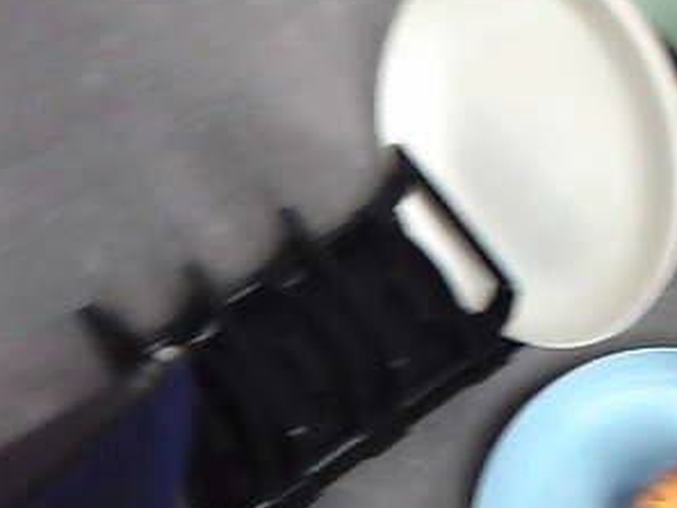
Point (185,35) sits 0.68 m from the camera.
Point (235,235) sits 0.61 m from the camera.
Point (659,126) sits 0.43 m from the camera.
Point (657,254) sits 0.45 m from the camera.
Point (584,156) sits 0.49 m from the camera.
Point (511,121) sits 0.53 m from the camera.
